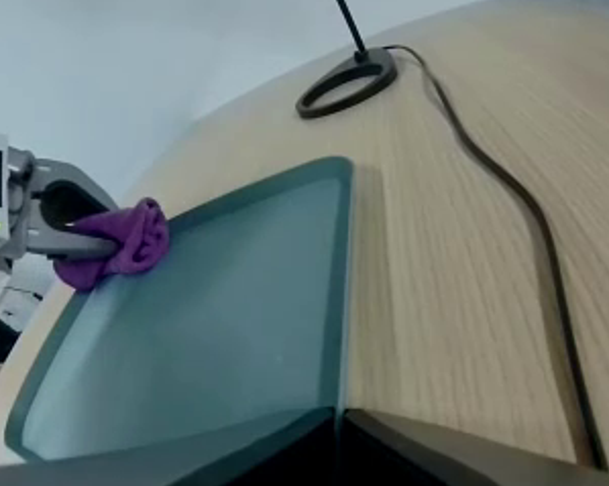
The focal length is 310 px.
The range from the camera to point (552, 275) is 4.1 inches.
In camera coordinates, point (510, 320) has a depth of 4.0 inches.
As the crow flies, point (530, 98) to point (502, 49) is 6.2 inches.
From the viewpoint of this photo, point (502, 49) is 11.6 inches away.
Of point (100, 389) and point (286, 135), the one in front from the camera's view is point (100, 389).
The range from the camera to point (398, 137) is 9.8 inches.
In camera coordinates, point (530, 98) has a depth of 7.9 inches.
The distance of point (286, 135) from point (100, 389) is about 13.0 inches.
